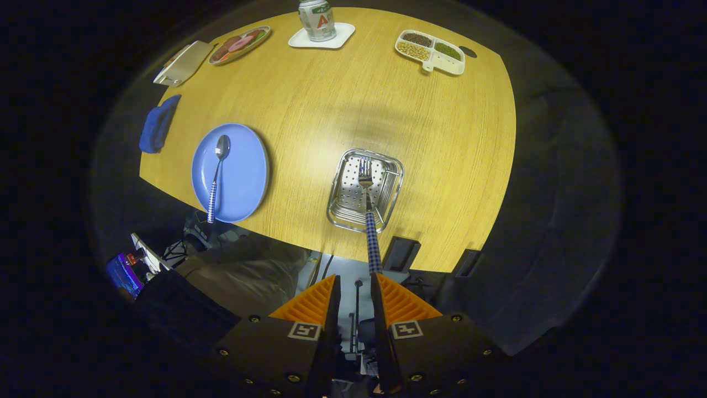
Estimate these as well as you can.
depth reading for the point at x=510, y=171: 28.7 cm
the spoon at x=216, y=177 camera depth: 28.0 cm
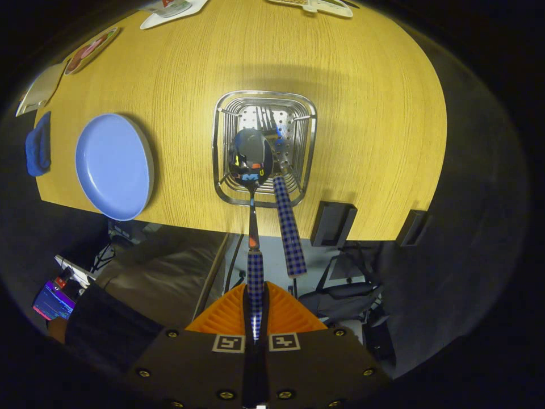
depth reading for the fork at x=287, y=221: 14.2 cm
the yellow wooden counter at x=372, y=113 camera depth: 20.4 cm
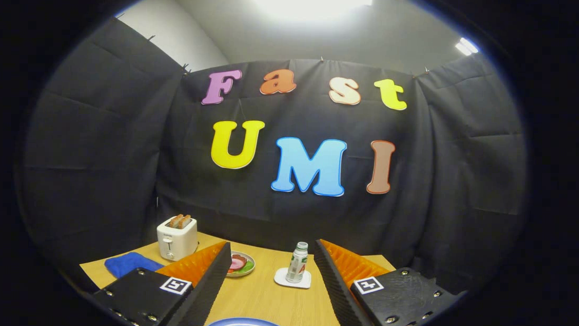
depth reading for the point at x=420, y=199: 70.5 cm
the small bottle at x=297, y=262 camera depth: 47.6 cm
